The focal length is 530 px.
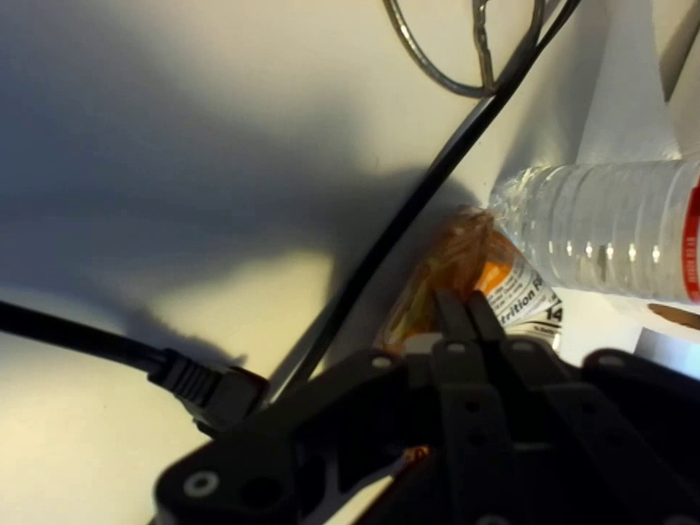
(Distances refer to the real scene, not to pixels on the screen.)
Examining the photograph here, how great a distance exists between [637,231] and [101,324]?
20.6cm

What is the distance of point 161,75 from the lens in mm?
166

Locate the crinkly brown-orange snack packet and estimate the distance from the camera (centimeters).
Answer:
(450, 259), 19.1 centimeters

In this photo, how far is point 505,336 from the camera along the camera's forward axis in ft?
0.442

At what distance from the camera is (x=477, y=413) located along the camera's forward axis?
0.312ft

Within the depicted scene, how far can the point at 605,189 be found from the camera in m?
0.239

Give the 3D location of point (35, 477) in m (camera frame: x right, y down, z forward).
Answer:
(-0.091, 0.062, 0.157)

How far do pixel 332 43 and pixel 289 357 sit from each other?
0.400ft

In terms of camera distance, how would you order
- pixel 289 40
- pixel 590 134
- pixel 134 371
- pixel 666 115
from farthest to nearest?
pixel 590 134, pixel 666 115, pixel 289 40, pixel 134 371

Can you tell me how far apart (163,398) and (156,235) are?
0.177 ft

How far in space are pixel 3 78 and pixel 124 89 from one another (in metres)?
0.030

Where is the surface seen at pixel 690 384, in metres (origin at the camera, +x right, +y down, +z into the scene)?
(0.071, 0.026, 0.110)

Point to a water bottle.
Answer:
(623,225)

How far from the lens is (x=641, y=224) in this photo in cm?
22.0

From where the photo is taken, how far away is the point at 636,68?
0.273m

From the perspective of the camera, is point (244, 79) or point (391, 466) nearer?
point (391, 466)

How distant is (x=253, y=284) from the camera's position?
19.5 centimetres

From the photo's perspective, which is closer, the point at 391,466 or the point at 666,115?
the point at 391,466

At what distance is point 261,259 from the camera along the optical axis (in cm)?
19.6
